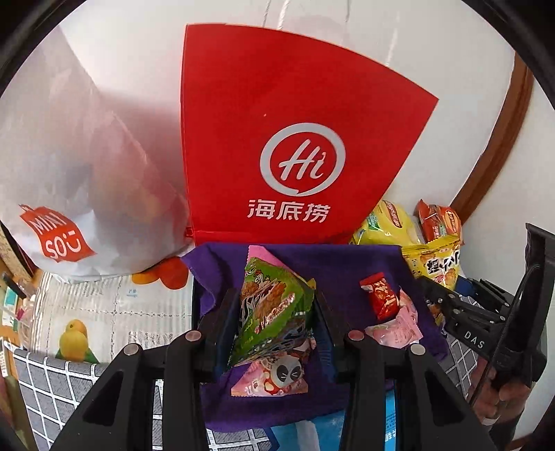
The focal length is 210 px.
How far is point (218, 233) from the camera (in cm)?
25.6
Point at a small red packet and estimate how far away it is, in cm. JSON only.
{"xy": [382, 298], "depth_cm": 26.5}
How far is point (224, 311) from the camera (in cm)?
9.1
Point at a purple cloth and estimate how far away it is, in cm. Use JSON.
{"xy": [333, 264], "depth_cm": 30.2}
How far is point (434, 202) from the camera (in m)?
0.458
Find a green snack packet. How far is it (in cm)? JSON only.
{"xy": [269, 312], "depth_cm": 9.1}
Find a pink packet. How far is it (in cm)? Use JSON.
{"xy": [274, 378], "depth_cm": 14.9}
